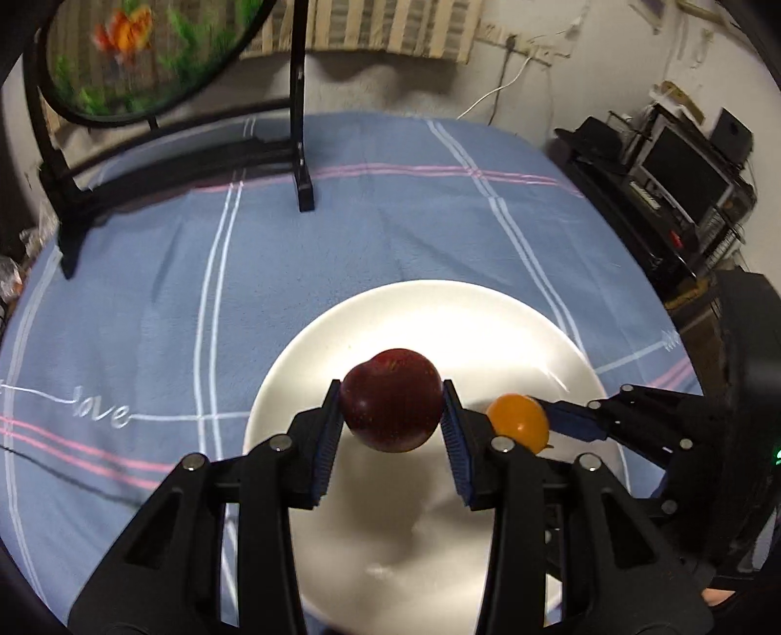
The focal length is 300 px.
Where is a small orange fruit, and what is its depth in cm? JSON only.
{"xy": [516, 417], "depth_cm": 13.6}
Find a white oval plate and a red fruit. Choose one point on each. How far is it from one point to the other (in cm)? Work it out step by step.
White oval plate: pixel (391, 554), depth ≈ 13.6 cm
Red fruit: pixel (391, 400), depth ≈ 9.3 cm
Difference in the image plane ≈ 11.9 cm
Depth difference = 13.6 - 9.3 = 4.3 cm
Straight-line distance = √(difference in the image plane² + depth difference²) = √(11.9² + 4.3²) = 12.7 cm
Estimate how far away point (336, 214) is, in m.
0.299
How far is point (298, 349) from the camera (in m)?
0.175
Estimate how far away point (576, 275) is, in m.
0.284
